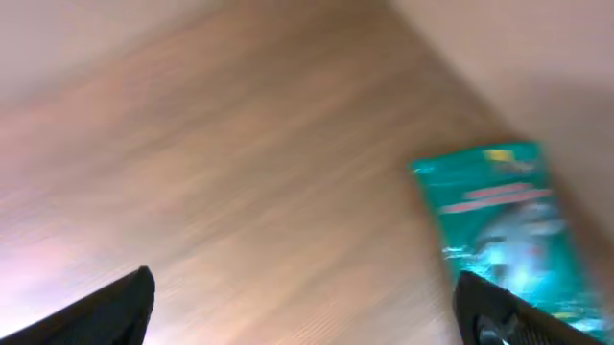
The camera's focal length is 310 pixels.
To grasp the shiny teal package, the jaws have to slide right.
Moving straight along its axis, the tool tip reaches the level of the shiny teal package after 7.1 in.
